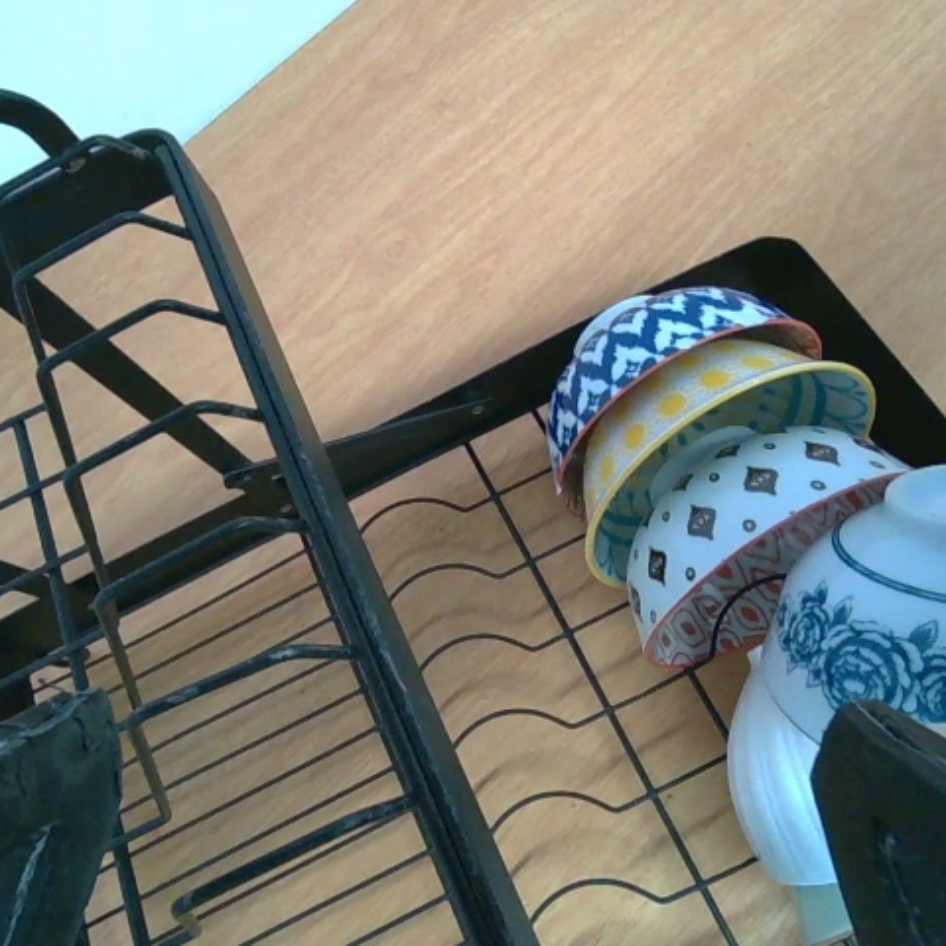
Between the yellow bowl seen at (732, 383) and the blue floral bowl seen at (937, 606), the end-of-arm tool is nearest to the blue floral bowl.
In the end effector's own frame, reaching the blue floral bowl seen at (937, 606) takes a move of 11.5 cm right, 4.0 cm down and 8.5 cm forward.
